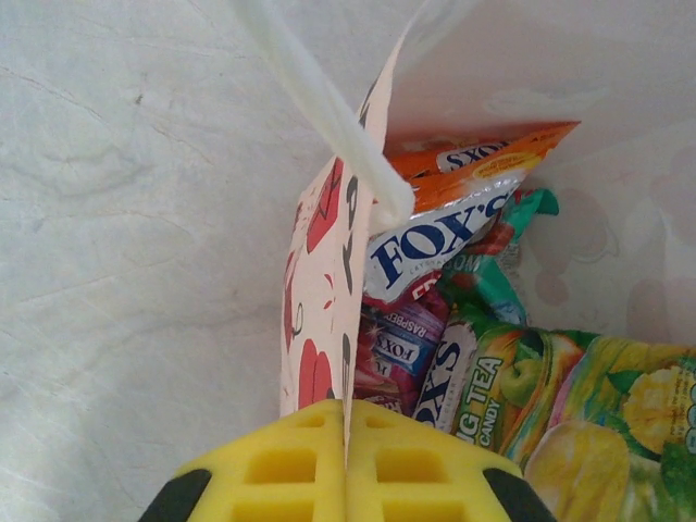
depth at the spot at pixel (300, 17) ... 33.8 centimeters
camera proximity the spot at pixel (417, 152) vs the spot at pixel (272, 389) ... The spot at pixel (417, 152)
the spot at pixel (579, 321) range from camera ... 23.6 centimeters
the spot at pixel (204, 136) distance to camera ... 31.5 centimeters
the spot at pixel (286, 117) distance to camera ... 32.9 centimeters
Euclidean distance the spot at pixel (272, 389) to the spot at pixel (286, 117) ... 20.6 centimeters
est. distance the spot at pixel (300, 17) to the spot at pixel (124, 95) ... 14.8 centimeters
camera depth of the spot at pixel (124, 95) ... 30.5 centimeters
